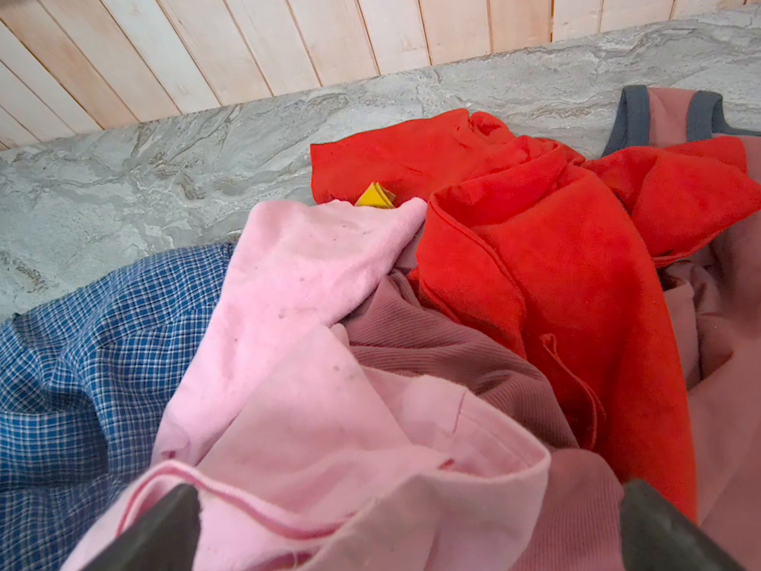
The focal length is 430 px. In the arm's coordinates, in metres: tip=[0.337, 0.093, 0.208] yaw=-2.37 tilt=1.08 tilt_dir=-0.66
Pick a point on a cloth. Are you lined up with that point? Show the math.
Cloth: pixel (547, 228)
Where the gripper would land if it went straight down: (490, 546)
Error right in the picture ≈ 0.055 m
Error up in the picture ≈ 0.130 m
Picture right, in the arm's axes = (cos(yaw), sin(yaw)) = (cos(-2.37), sin(-2.37)) = (-0.717, -0.697)
Picture up, in the arm's axes = (-sin(yaw), cos(yaw)) = (0.697, -0.717)
Move = error right * picture right + error up * picture up = 0.055 * (-0.717, -0.697) + 0.130 * (0.697, -0.717) = (0.051, -0.132) m
Target = tip + move = (0.337, 0.093) + (0.051, -0.132) = (0.388, -0.039) m
Length of the move = sqrt(0.051^2 + (-0.132)^2) = 0.142 m
Lined up (within 0.02 m)? 0.142 >= 0.02, so no
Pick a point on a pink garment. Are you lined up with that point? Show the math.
Pink garment: pixel (311, 260)
Where the gripper would land if it went straight down: (490, 546)
Error right in the picture ≈ -0.080 m
Error up in the picture ≈ 0.134 m
Picture right, in the arm's axes = (cos(yaw), sin(yaw)) = (cos(-2.37), sin(-2.37)) = (-0.717, -0.697)
Picture up, in the arm's axes = (-sin(yaw), cos(yaw)) = (0.697, -0.717)
Move = error right * picture right + error up * picture up = -0.080 * (-0.717, -0.697) + 0.134 * (0.697, -0.717) = (0.151, -0.040) m
Target = tip + move = (0.337, 0.093) + (0.151, -0.040) = (0.488, 0.053) m
Length of the move = sqrt(0.151^2 + (-0.040)^2) = 0.156 m
Lined up (within 0.02 m)? 0.156 >= 0.02, so no
